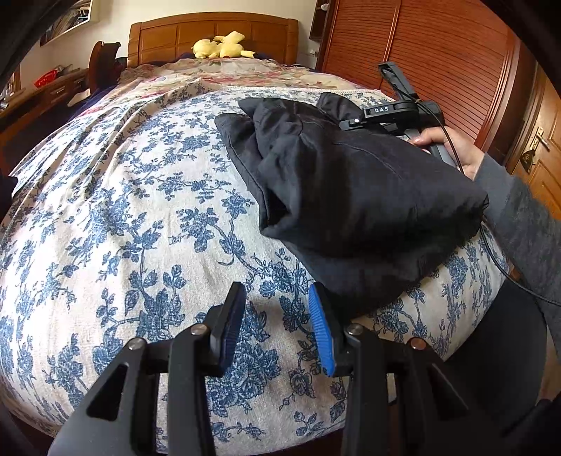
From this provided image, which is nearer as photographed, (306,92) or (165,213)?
(165,213)

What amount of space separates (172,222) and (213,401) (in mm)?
142

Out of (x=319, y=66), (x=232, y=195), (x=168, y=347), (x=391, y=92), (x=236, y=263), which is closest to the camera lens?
(x=168, y=347)

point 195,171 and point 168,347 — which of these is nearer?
point 168,347

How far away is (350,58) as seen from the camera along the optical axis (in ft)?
3.39

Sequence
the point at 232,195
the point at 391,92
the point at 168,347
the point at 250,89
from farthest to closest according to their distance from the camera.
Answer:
the point at 391,92, the point at 250,89, the point at 232,195, the point at 168,347

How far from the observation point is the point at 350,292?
127mm

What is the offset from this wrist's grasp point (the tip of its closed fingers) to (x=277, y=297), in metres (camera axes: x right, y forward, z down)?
(-0.001, 0.004, 0.006)

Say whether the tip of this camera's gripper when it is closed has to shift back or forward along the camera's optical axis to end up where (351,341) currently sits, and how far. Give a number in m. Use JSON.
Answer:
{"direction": "back", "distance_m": 0.060}

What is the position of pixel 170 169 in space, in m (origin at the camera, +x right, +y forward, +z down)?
(-0.135, 0.236, -0.080)

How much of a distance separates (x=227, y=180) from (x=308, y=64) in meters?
2.11

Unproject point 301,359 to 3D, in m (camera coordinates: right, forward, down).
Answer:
(0.013, 0.109, 0.072)

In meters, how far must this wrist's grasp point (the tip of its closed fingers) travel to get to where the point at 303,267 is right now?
0.03

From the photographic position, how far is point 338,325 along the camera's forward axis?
8.0 cm

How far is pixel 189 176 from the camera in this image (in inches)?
9.09

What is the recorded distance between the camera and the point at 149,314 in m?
0.11

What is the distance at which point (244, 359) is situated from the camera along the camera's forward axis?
0.10m

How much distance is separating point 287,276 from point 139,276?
0.10 metres

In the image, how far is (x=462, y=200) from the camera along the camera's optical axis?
11.7cm

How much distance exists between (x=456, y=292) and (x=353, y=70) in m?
1.48

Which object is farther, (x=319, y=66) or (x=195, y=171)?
(x=319, y=66)

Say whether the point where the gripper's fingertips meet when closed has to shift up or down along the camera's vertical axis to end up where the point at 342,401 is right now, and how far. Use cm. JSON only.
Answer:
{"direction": "down", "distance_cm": 6.3}

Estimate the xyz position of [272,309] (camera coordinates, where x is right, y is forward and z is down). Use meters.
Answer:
(-0.004, 0.129, 0.047)

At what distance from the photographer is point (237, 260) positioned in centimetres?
15.0

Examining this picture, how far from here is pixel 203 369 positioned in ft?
0.20

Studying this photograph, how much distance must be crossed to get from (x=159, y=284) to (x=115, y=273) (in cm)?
3.8

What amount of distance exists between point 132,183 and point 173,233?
0.373 feet
